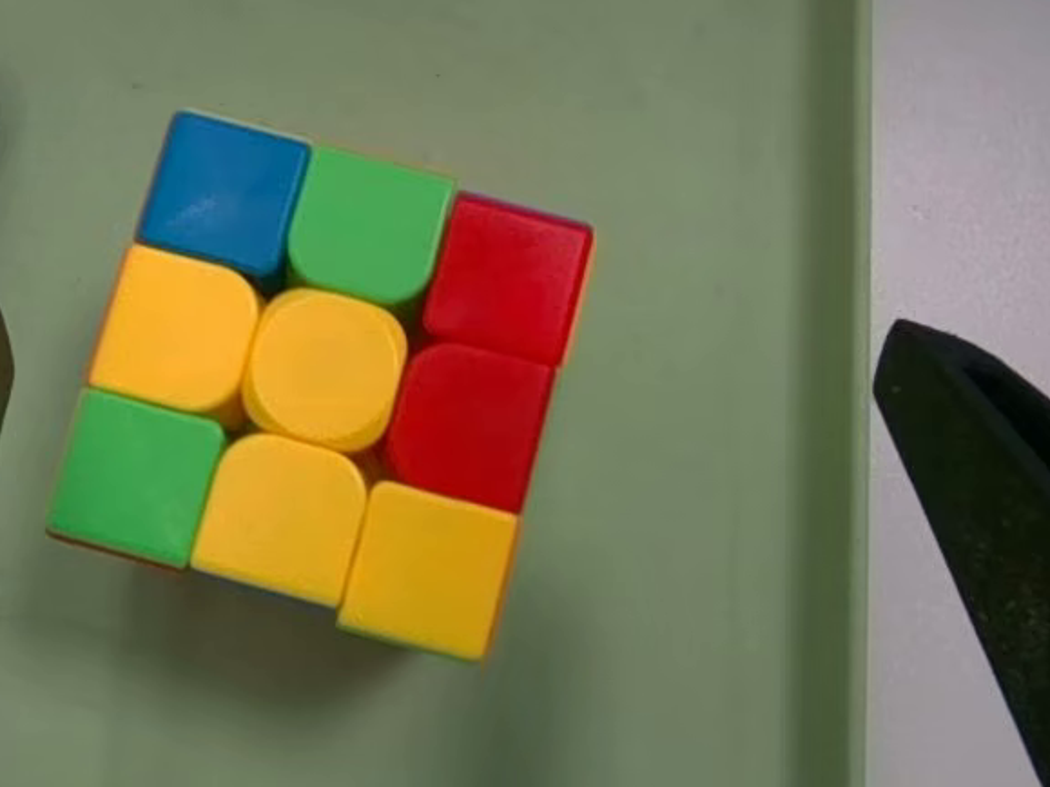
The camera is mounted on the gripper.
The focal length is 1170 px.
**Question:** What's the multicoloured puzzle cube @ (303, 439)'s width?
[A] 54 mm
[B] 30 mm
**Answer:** [A] 54 mm

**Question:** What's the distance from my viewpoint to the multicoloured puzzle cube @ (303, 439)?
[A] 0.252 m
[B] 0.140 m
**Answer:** [B] 0.140 m

